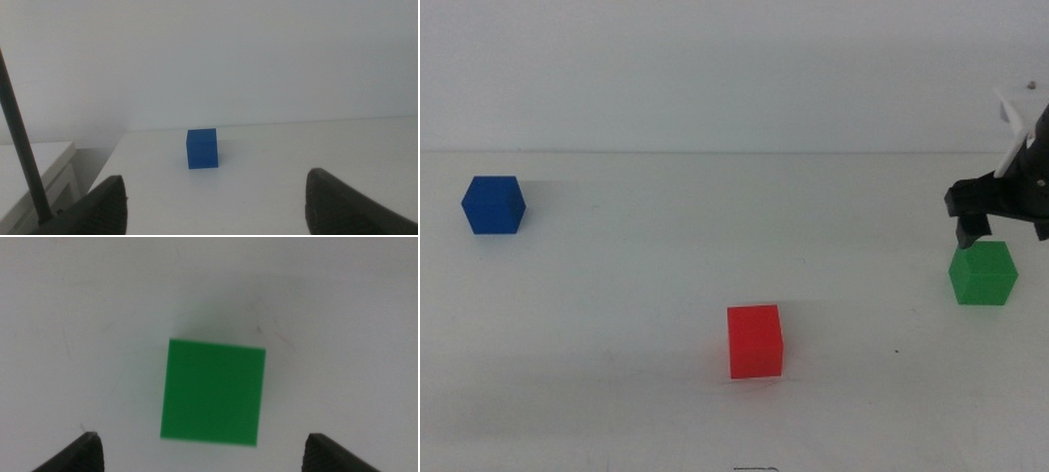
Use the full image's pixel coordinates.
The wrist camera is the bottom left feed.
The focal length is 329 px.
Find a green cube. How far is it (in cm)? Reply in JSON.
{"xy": [213, 392], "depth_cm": 16.7}
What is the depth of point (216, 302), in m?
0.215
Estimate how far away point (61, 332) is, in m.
0.210
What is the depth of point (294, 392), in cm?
22.1
